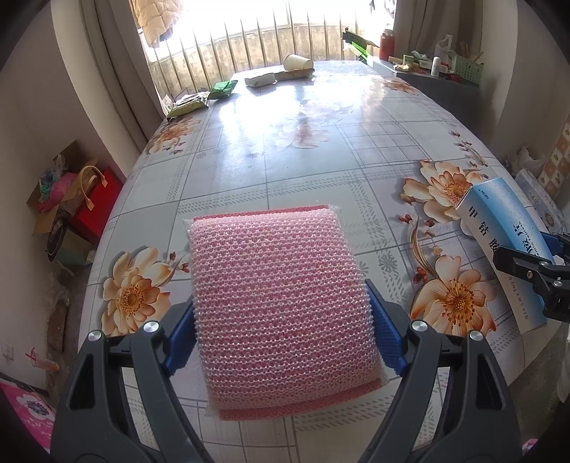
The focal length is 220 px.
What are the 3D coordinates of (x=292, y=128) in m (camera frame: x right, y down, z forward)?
(0.007, -0.135, 0.279)

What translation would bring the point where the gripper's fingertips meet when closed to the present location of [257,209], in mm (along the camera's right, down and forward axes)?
(-27, -51, 69)

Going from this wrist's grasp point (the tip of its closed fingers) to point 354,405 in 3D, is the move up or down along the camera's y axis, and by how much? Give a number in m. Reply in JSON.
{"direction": "down", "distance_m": 0.075}

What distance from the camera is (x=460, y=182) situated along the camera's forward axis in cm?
18.9

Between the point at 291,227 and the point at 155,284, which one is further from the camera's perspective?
the point at 155,284

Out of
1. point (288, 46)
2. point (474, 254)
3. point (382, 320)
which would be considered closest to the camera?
point (382, 320)

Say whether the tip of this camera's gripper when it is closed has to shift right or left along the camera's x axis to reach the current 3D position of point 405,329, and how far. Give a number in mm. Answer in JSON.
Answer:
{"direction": "right", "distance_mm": 46}

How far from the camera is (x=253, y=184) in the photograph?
8.71 inches

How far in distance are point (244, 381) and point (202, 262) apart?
0.05 metres

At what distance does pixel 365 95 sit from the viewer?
337mm

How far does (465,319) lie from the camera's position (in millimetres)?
114

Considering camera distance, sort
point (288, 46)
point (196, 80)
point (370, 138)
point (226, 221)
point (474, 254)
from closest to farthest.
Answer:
point (226, 221), point (474, 254), point (370, 138), point (288, 46), point (196, 80)

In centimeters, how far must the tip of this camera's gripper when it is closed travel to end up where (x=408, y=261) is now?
9.7

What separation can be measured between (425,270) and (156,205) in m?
0.28

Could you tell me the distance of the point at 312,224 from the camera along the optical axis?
0.353 ft

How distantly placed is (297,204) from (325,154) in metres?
0.08

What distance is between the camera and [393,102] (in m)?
0.31

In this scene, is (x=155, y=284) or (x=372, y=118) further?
(x=372, y=118)

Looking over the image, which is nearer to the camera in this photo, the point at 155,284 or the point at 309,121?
the point at 155,284

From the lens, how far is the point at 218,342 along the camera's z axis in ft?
0.24

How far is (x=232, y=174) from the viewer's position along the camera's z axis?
23.6 cm

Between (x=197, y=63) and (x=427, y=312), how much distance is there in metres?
2.35

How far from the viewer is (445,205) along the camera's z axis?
0.574 feet

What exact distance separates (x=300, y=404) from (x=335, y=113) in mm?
345

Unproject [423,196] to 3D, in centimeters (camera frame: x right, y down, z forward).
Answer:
(13.3, -3.1, 18.5)

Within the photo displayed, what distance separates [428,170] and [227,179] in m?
0.23

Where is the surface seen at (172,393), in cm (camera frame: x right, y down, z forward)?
(-3.4, 4.9, 4.4)
